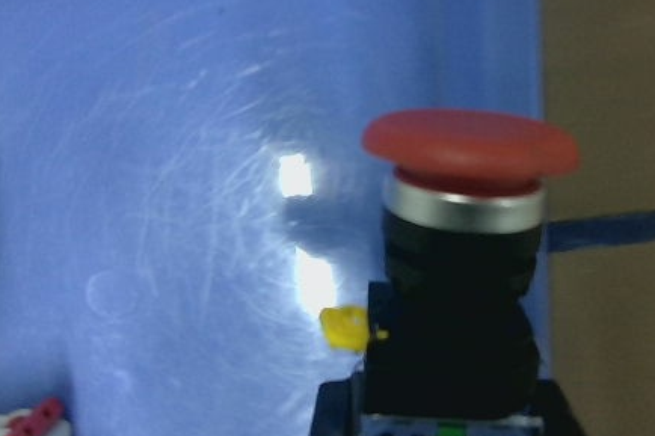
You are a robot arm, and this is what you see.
the red cap seen at (447,150) long side - 4 centimeters
